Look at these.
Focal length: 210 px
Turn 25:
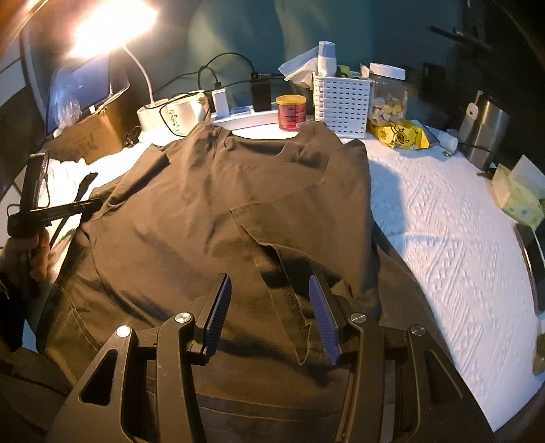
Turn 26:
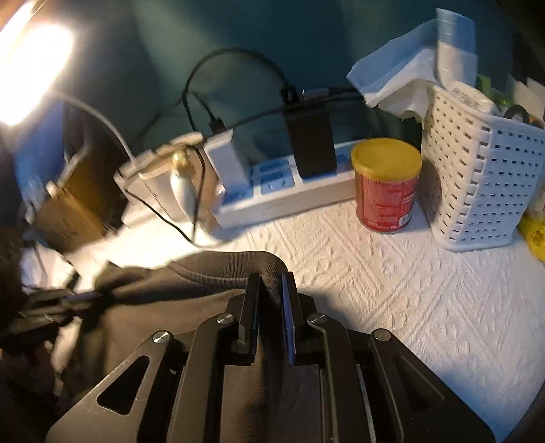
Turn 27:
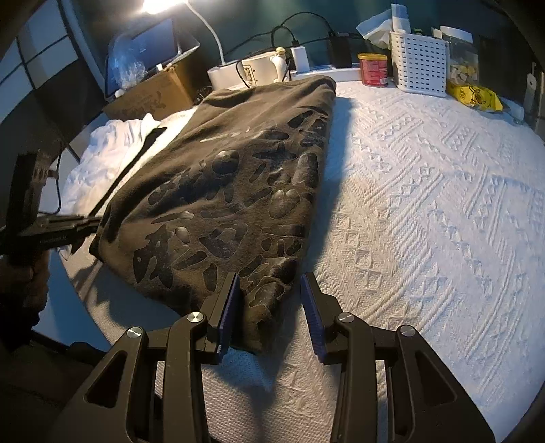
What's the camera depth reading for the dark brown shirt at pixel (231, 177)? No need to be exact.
I'd estimate 16 cm.
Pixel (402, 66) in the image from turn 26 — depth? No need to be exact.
I'd say 9 cm.
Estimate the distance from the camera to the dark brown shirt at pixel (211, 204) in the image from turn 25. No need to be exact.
The depth is 25 cm.
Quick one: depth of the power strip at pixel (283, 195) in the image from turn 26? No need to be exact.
Depth: 19 cm.
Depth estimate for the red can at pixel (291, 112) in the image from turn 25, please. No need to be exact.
Maybe 34 cm.
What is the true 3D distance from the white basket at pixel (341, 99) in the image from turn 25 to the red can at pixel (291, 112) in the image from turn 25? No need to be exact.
Around 9 cm.
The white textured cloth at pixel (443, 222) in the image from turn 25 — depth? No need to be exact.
Looks like 20 cm.
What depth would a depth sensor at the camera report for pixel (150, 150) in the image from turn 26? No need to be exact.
29 cm from the camera.
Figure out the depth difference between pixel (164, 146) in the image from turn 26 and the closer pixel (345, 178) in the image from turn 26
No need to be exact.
About 7 cm.
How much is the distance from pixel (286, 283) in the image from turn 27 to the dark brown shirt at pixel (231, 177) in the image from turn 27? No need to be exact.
Best guess: 9 cm.
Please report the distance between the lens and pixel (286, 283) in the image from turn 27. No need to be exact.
Estimated at 12 cm.
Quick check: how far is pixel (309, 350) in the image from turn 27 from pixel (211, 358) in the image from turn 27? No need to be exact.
approx 6 cm
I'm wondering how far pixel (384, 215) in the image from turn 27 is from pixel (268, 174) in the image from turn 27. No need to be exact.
~9 cm
